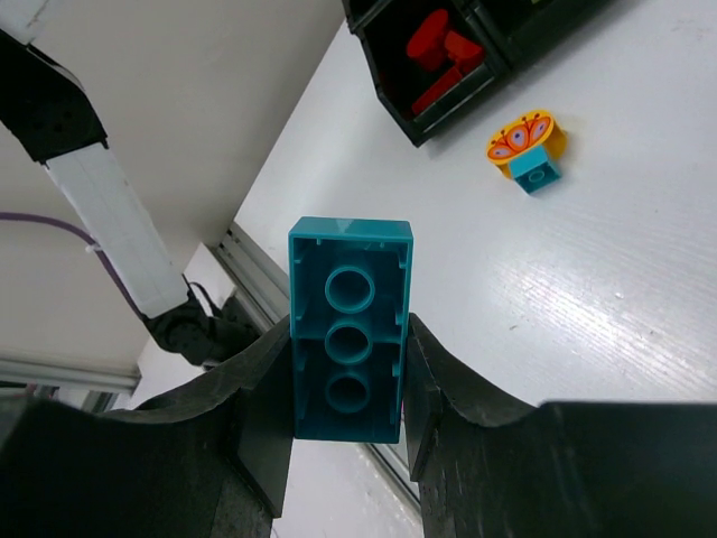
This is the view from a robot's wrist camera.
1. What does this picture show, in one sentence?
It shows a robot gripper holding a toy brick above a white table with a few other toy pieces and a dark bin.
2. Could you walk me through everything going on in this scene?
A dark gripper holds a teal toy brick with its hollow underside, showing three round tubes, facing the camera. Beyond it is a white tabletop with a yellow brick decorated with an orange butterfly-like pattern, a small teal brick touching it, and a dark bin holding red pieces. On the left, a robot arm with white and black sections and a purple cable is visible.
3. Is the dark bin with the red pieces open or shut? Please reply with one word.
Open
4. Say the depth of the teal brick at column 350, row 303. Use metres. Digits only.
0.117
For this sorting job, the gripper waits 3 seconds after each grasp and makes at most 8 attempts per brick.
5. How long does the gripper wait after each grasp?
3 seconds
